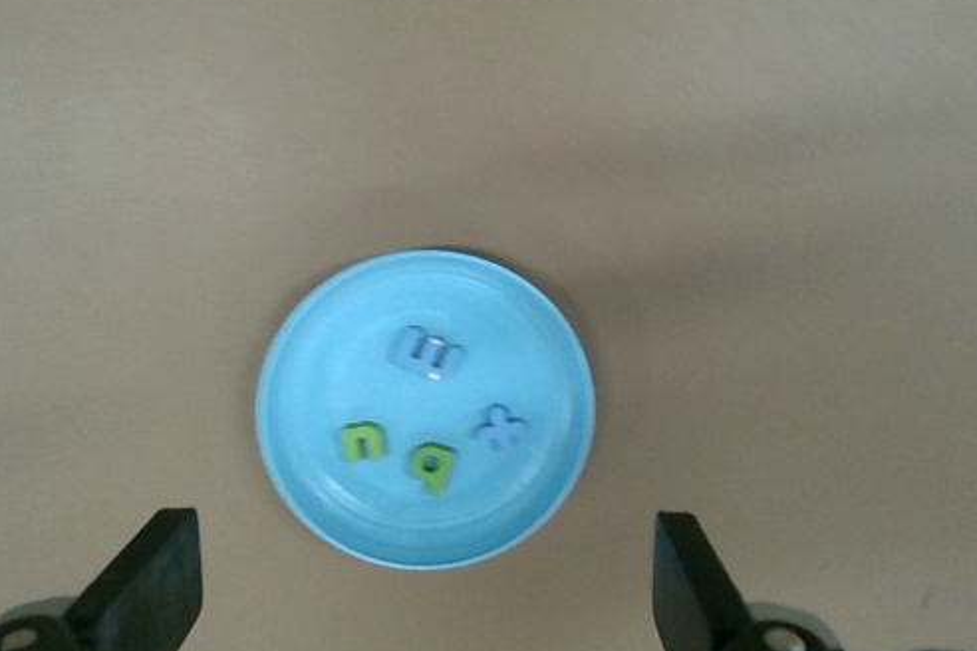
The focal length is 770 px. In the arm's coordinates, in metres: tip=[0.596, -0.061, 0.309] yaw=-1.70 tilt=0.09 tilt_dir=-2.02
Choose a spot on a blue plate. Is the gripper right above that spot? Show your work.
Blue plate: at (425, 409)
Spot straight below the gripper: (414, 308)
Error right in the picture ≈ 0.005 m
Error up in the picture ≈ -0.065 m
Picture right, in the arm's axes = (cos(yaw), sin(yaw)) = (cos(-1.70), sin(-1.70)) = (-0.129, -0.992)
Picture up, in the arm's axes = (-sin(yaw), cos(yaw)) = (0.992, -0.129)
Move = error right · picture right + error up · picture up = 0.005 · (-0.129, -0.992) + (-0.065) · (0.992, -0.129) = (-0.065, 0.003) m
Goal = tip + move = (0.596, -0.061) + (-0.065, 0.003) = (0.531, -0.058) m
Length of the move = √((-0.065)² + 0.003²) = 0.065 m
Lined up (within 0.02 m)? 0.065 ≥ 0.02, so no
